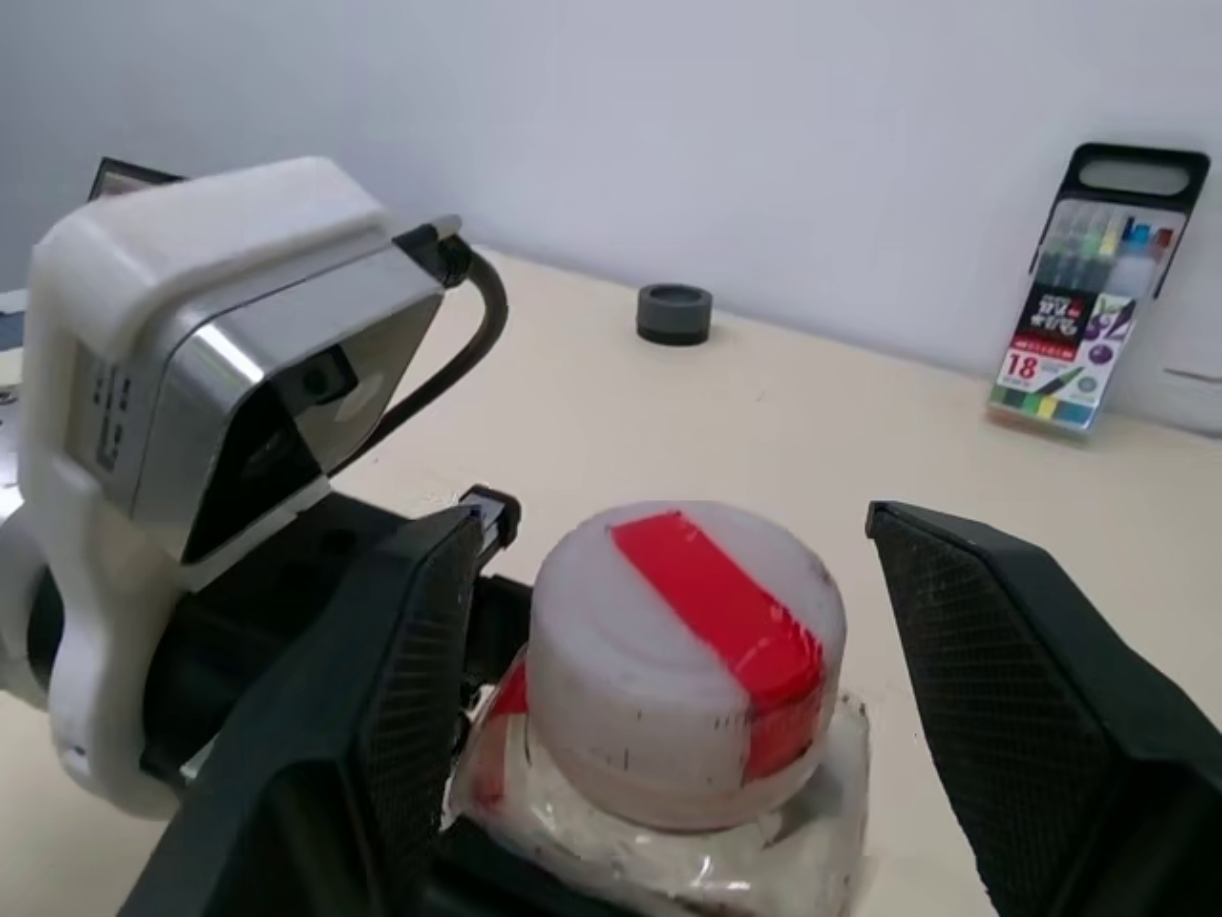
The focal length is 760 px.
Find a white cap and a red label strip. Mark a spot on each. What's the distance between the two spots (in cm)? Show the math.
White cap: at (684, 654), depth ≈ 9.4 cm
Red label strip: at (770, 654), depth ≈ 9.5 cm
Difference in the image plane ≈ 1.1 cm
Depth difference = 9.5 - 9.4 = 0.1 cm
Straight-line distance = sqrt(difference in the image plane^2 + depth difference^2) = sqrt(1.1^2 + 0.1^2) = 1.1 cm
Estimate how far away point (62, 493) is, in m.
0.112
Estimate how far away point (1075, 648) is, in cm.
6.6
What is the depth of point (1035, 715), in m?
0.067
